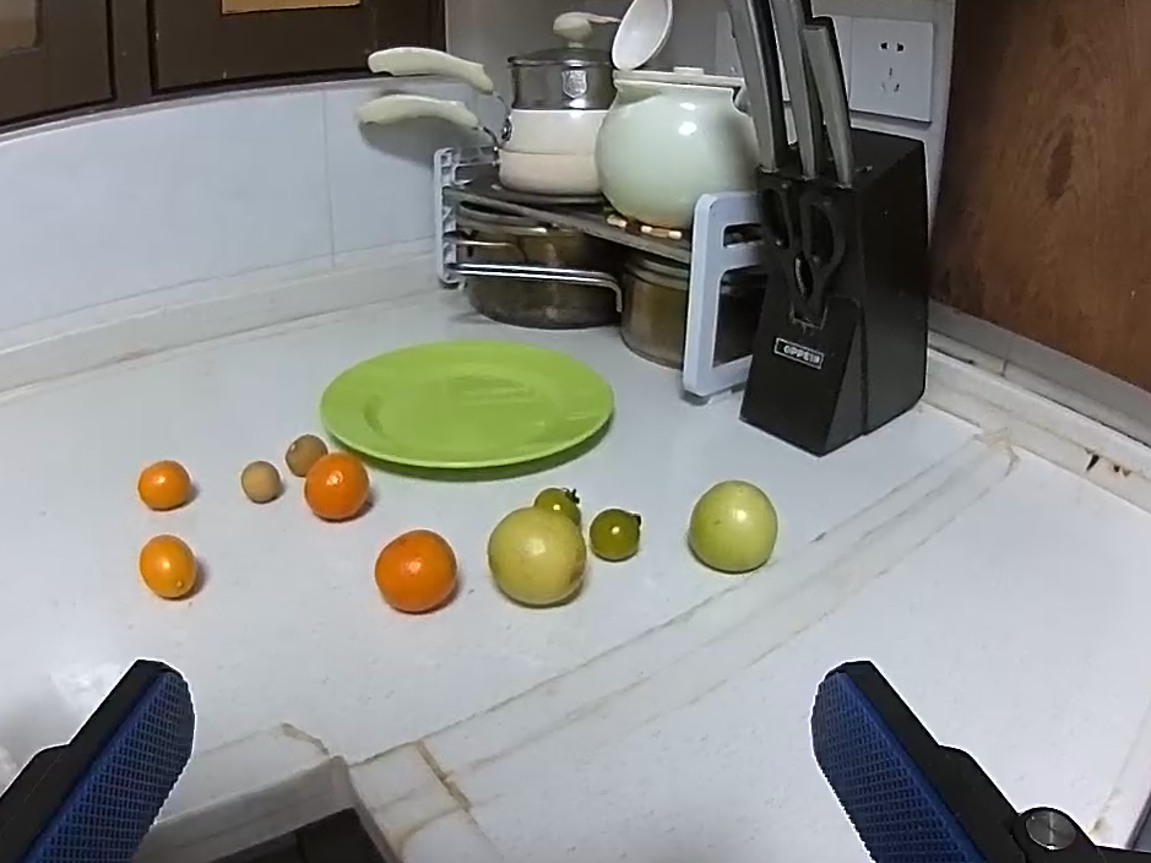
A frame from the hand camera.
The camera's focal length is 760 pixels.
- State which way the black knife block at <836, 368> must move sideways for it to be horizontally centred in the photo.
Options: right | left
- left
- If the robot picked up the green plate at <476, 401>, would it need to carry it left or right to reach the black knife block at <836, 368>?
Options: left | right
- right
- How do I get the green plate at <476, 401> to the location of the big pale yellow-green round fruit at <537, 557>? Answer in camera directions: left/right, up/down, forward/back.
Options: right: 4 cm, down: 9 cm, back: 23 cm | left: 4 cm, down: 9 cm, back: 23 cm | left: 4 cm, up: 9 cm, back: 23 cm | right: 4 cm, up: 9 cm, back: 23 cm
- right: 4 cm, down: 9 cm, back: 23 cm
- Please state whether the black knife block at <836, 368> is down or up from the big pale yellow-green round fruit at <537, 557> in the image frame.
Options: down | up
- up
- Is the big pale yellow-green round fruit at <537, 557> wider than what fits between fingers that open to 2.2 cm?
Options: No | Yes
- Yes
